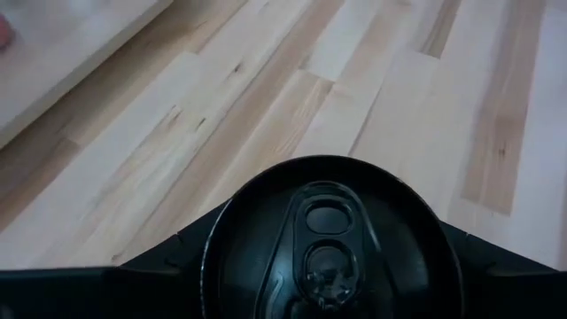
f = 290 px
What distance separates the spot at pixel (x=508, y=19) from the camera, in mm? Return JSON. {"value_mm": 343}
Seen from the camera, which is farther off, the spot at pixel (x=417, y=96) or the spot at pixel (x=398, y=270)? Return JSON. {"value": "spot at pixel (x=417, y=96)"}
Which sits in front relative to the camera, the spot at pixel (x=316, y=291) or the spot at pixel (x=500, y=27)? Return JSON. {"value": "spot at pixel (x=316, y=291)"}
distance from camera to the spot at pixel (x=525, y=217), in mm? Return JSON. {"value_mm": 225}
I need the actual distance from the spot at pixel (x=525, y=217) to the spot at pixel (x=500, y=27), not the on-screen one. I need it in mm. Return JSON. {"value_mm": 241}
